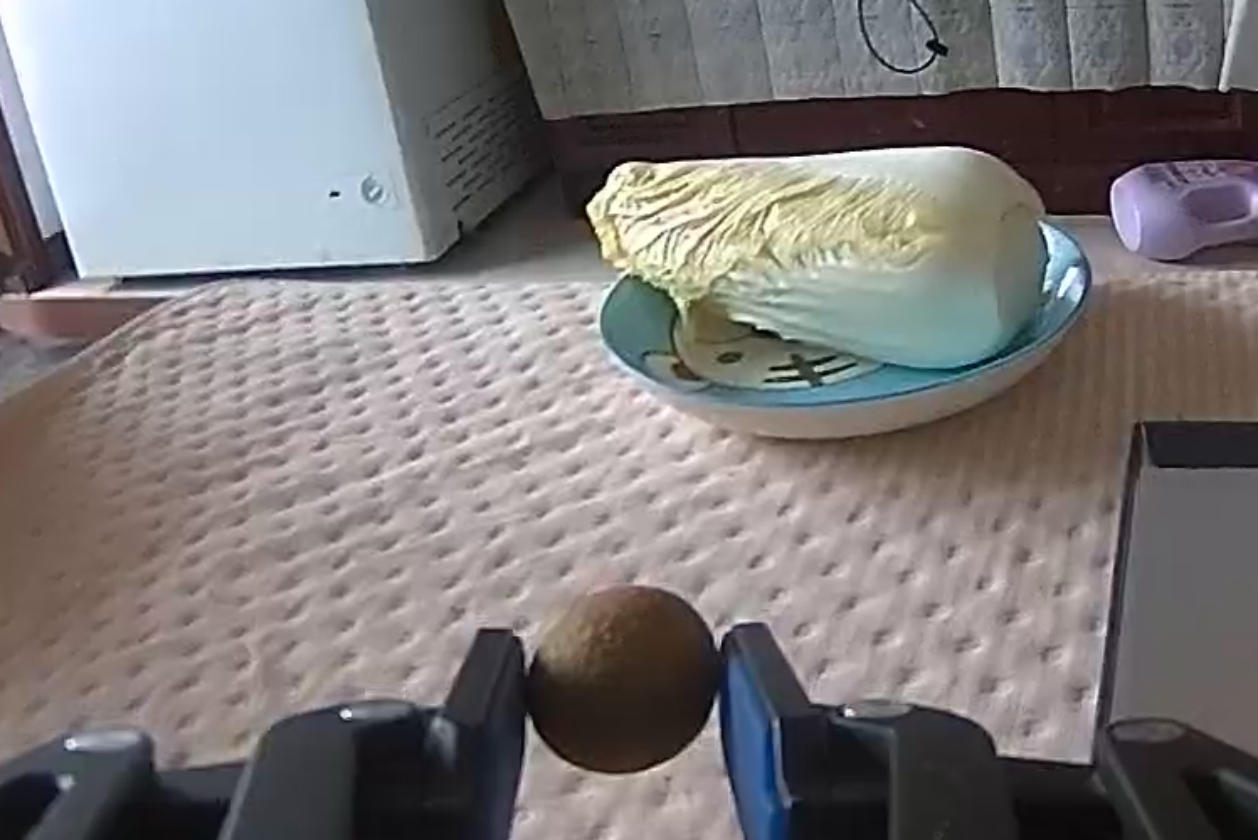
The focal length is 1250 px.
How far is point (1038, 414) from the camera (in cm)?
45.2
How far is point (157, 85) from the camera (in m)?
2.032
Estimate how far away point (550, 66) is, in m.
2.031
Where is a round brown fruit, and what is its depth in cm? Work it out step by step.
Pixel: (623, 677)
Opposite edges: (623, 584), (623, 775)
Apparent size = 775 − 584 = 191 px
Physical size ≈ 2.2 cm
Distance = focal length × physical size ÷ apparent size = 1250 × 2.2 ÷ 191 = 14.4 cm
